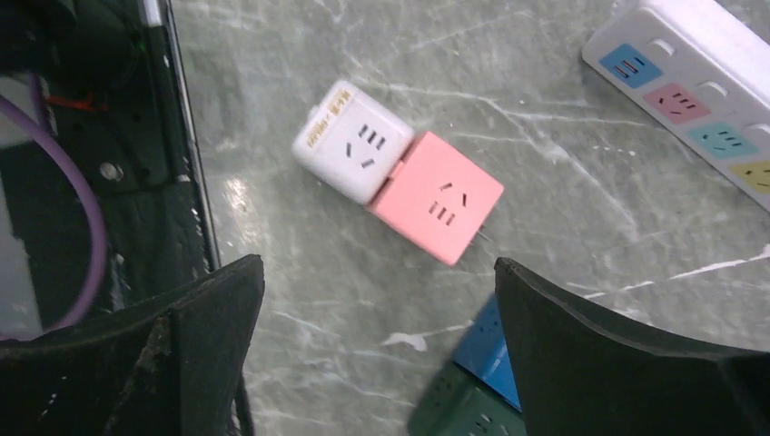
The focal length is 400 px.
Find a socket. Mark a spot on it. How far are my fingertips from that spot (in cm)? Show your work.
Where the fingertips would meet: at (376, 265), depth ≈ 14.9 cm
Socket: at (439, 194), depth ≈ 23.2 cm
Ahead = object depth - fingertip depth = 23.2 - 14.9 = 8.3 cm
Right of the fingertips ≈ 3.4 cm
Down from the fingertips ≈ -3.1 cm
Distance = √(ahead² + right² + down²) = √(8.3² + 3.4² + (-3.1)²) = 9.5 cm
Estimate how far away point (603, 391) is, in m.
0.070
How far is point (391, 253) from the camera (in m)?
0.291
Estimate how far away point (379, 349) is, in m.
0.289
